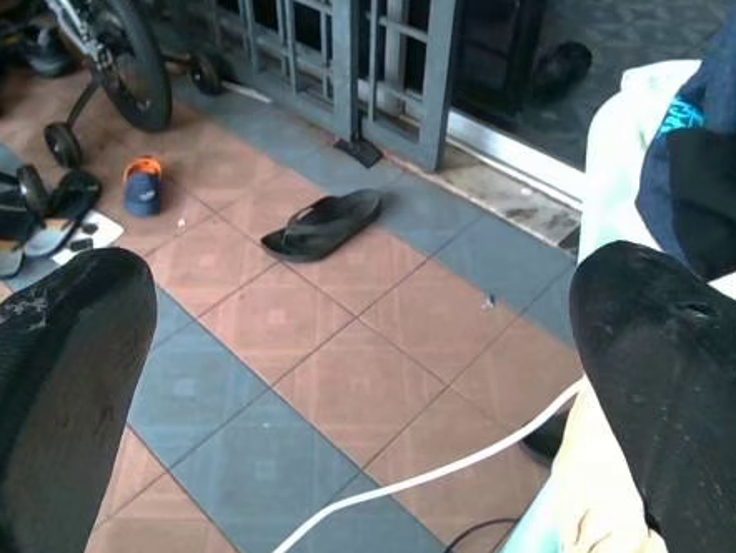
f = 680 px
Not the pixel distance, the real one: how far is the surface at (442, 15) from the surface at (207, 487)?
Roughly 82 cm.

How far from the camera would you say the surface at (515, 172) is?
Roughly 133 cm.

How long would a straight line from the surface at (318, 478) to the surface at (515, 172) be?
Roughly 71 cm.

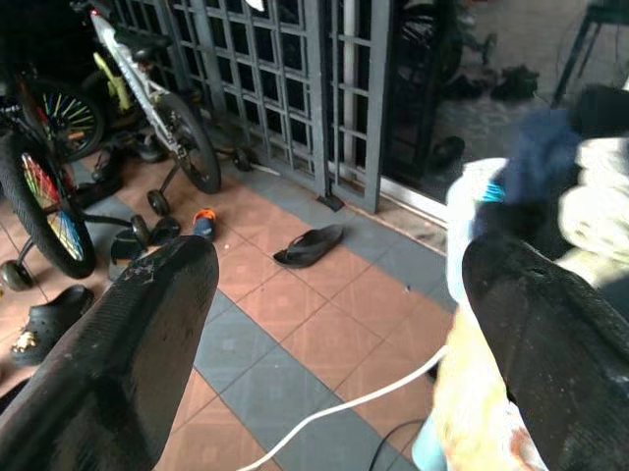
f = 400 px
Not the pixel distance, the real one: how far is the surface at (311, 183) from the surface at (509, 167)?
Roughly 111 cm.

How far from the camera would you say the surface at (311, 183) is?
Roughly 142 cm.

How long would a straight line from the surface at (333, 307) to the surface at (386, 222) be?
Roughly 37 cm.

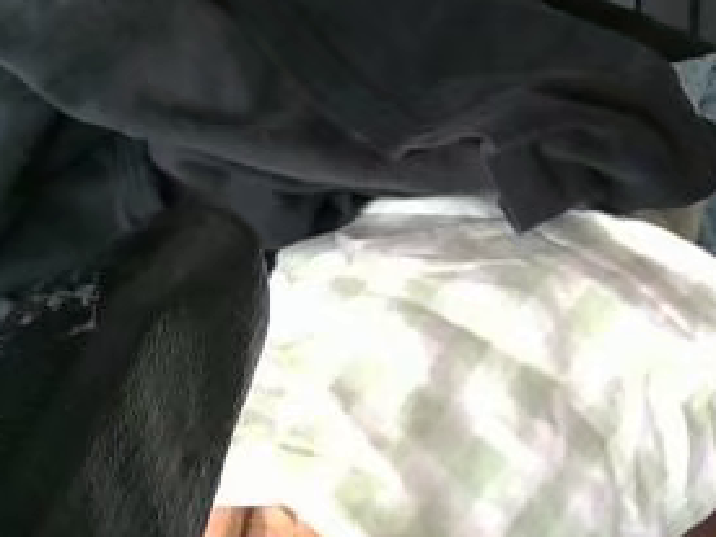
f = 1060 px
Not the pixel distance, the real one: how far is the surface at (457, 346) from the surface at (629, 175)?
Roughly 8 cm.

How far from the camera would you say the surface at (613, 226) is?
Roughly 33 cm.

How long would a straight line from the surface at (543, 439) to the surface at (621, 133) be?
Roughly 10 cm.

